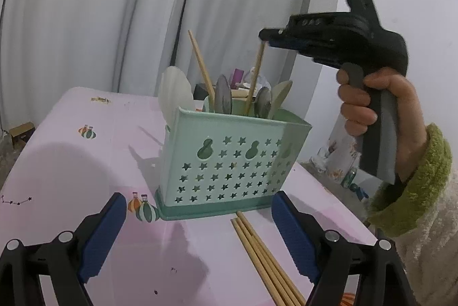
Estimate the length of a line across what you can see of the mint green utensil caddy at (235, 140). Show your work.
Real size ≈ 15.5 cm
Edges: (225, 213), (241, 100)
Apparent size = √((241 - 225)² + (213 - 100)²) = 114 px
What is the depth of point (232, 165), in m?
0.236
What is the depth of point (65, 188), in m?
0.235
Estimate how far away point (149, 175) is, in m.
0.312
